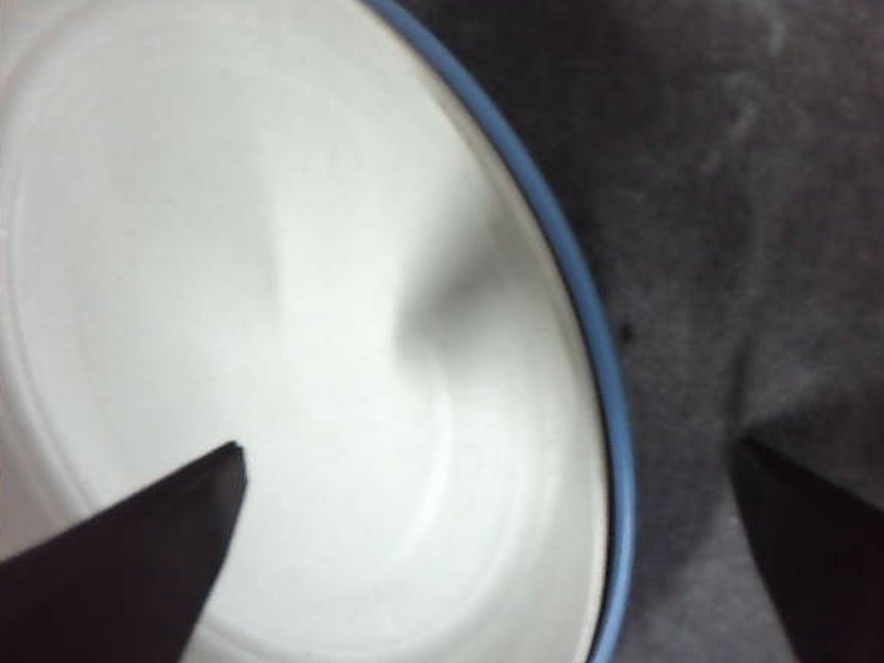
Operator: How far are the fingers' ends from the white plate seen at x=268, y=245 (centimetres)? Leave out the unit.
Robot: 7.3
